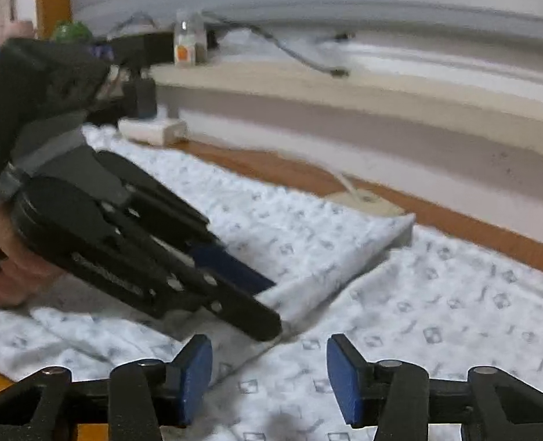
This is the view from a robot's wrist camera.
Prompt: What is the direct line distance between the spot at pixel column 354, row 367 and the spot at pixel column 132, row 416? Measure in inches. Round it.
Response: It's about 2 inches.

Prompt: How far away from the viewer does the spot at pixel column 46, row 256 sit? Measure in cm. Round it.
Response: Close to 17 centimetres.

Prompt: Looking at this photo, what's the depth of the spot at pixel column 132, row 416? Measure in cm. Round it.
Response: Its depth is about 7 centimetres.

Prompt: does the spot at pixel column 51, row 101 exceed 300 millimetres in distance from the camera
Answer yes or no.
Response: no

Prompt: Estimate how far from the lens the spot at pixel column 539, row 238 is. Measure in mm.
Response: 342 millimetres or so.

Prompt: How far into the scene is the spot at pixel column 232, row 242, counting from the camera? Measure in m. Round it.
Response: Maybe 0.32 metres.

